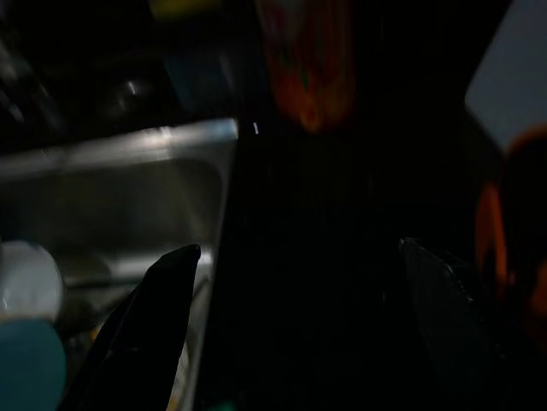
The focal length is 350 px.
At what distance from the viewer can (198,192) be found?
454 mm

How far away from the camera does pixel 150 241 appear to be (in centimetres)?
51.8

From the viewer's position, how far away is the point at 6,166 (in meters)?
0.462

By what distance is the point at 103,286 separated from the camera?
0.543m

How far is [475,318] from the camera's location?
0.071 metres

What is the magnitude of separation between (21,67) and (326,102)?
14.85 inches

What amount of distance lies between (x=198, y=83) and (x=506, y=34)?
31.0 cm

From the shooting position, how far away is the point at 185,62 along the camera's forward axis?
1.310 feet

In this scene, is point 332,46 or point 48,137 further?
point 48,137

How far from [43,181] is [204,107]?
241 millimetres

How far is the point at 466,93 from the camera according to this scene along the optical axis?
13.24 inches

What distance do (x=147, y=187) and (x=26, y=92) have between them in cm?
19.1

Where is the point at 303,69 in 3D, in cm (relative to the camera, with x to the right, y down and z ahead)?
(2.5, -11.5, 31.0)

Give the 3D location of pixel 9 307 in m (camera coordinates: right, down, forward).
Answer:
(-0.380, 0.156, 0.494)

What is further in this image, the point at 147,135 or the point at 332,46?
the point at 147,135

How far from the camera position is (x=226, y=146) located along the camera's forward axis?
41.2cm

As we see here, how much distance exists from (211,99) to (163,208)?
16.1 centimetres

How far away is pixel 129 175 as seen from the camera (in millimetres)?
442

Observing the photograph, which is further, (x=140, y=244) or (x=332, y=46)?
(x=140, y=244)

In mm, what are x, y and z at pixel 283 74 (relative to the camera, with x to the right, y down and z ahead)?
(8, -119, 334)

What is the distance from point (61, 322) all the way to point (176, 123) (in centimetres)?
34.1
